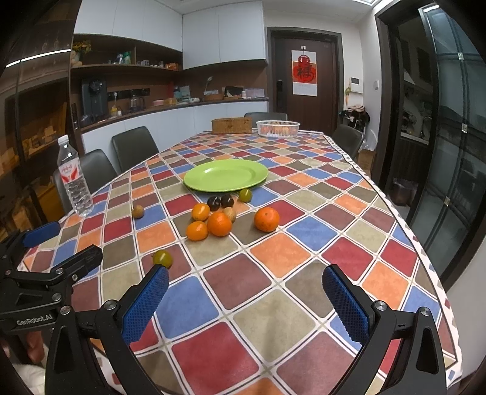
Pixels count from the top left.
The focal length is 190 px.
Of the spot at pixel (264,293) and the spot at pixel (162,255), the spot at pixel (162,255) is higher.
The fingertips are 10 centimetres off the tabletop.
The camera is 20 centimetres above the tabletop.
